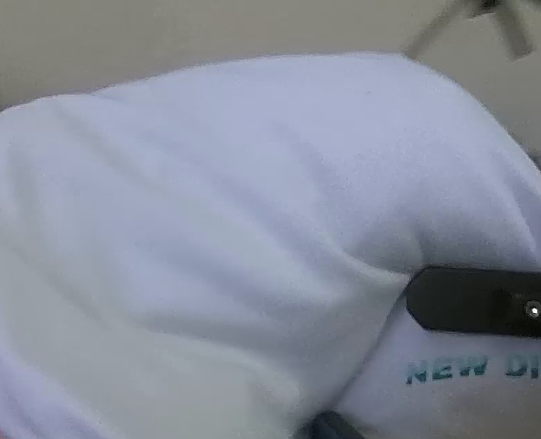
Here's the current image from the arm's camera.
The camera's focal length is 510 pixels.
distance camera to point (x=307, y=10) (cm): 45.0
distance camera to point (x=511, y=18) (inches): 20.8
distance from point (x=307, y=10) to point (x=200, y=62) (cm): 11.1
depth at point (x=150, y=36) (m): 0.412
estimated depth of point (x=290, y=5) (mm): 441
